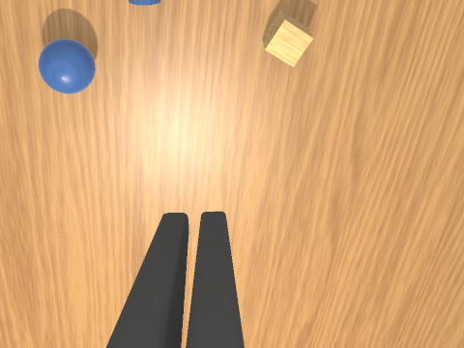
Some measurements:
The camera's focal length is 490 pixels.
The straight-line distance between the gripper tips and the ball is 289 millimetres.
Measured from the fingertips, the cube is 285 millimetres away.
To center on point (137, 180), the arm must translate left.
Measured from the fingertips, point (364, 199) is 403 millimetres away.
